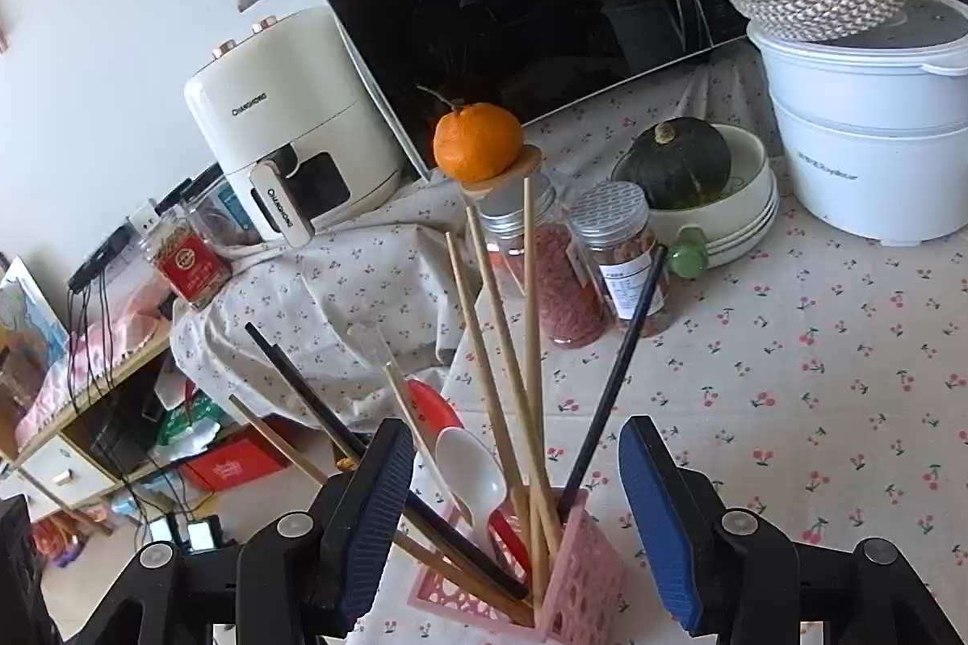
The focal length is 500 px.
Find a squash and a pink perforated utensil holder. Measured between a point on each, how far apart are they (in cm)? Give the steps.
Squash: pixel (481, 136), depth ≈ 41.5 cm
Pink perforated utensil holder: pixel (580, 607), depth ≈ 21.6 cm
Gap across the image ≈ 30.4 cm
Depth gap = 41.5 − 21.6 = 19.9 cm
Distance = √(gap across the image² + depth gap²) = √(30.4² + 19.9²) = 36.3 cm
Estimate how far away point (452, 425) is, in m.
0.243
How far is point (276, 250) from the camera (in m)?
0.632
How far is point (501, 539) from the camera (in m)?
0.241
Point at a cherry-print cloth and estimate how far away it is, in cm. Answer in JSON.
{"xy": [929, 399], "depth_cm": 24.7}
